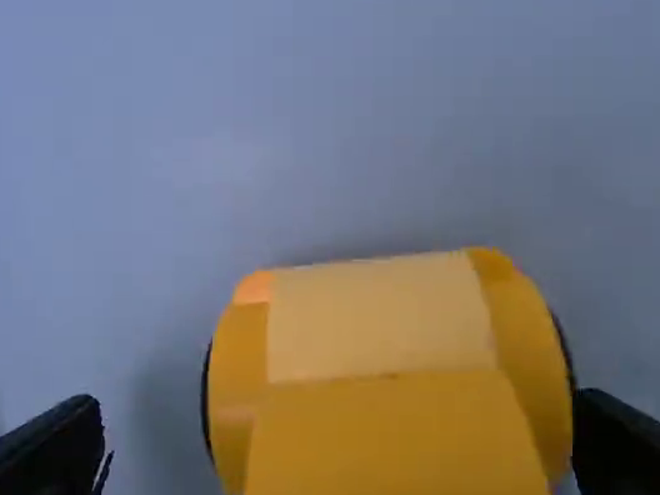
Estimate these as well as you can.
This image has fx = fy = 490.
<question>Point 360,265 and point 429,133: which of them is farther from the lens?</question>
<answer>Point 429,133.</answer>
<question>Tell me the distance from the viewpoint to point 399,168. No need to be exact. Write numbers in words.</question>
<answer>Four inches.</answer>
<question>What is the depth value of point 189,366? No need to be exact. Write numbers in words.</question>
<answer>Four inches.</answer>
